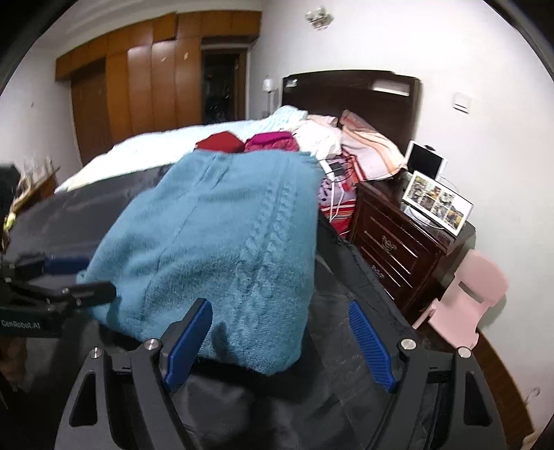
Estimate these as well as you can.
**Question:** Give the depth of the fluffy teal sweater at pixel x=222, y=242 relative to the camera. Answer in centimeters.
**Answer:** about 15.4 centimeters

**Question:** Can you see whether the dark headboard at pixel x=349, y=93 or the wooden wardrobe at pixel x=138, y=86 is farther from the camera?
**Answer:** the wooden wardrobe

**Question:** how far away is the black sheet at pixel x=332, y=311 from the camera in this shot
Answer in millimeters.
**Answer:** about 187 millimeters

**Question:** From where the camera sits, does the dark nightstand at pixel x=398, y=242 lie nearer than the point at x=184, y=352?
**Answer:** nope

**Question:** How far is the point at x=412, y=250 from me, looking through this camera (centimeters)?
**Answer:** about 74.4 centimeters

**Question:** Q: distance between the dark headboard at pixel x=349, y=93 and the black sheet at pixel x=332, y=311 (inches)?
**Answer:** about 62.1 inches

